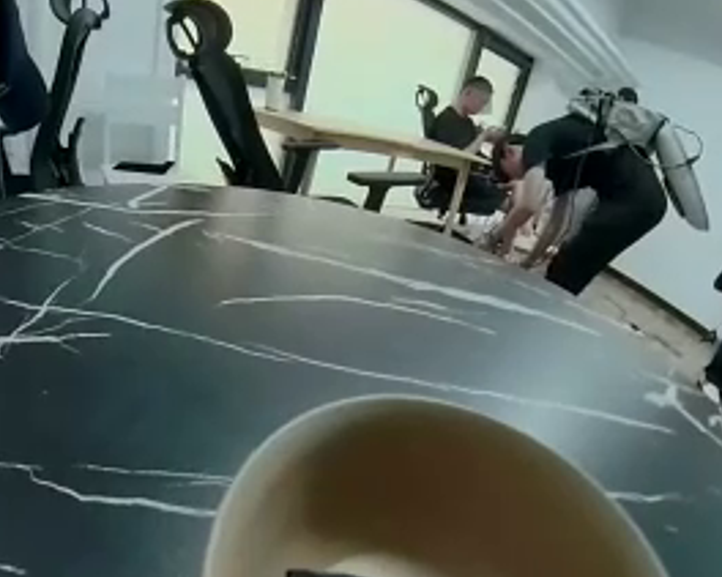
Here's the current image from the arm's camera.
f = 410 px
### How far does the camera sit from the spot at (x=463, y=277) (m)?
0.418 meters.

### Which of the two, the spot at (x=45, y=444) or the spot at (x=255, y=272), is further from the camera?
The spot at (x=255, y=272).

### Work out how far the spot at (x=170, y=214) is from the camera's viewpoint. I need it in m.
0.358 meters.

### In terms of distance to the camera, which is greater: the spot at (x=515, y=403) or the spot at (x=236, y=195)?
The spot at (x=236, y=195).

### For this image, determine the depth of the spot at (x=362, y=458). I need it in m.
0.118 meters.

### If you measured straight from the spot at (x=45, y=444) to the spot at (x=236, y=195) with a ruler, what would you get (m)?
0.393 meters.

